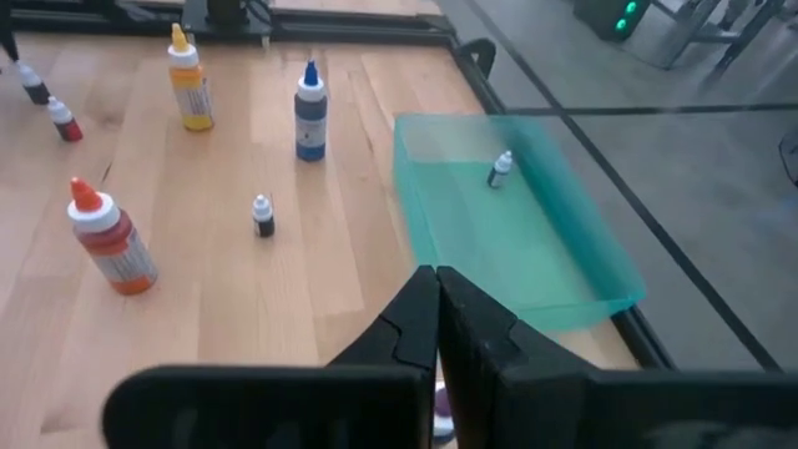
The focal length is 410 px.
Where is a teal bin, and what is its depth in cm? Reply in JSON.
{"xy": [521, 236], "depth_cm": 45.6}
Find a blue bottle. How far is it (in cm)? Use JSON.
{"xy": [312, 95], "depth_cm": 41.7}
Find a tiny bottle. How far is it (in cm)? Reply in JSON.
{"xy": [503, 164], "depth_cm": 48.2}
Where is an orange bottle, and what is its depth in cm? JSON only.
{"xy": [106, 235], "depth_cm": 28.6}
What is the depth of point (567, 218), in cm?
45.0
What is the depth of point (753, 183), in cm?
219.9
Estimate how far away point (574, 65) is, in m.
2.826
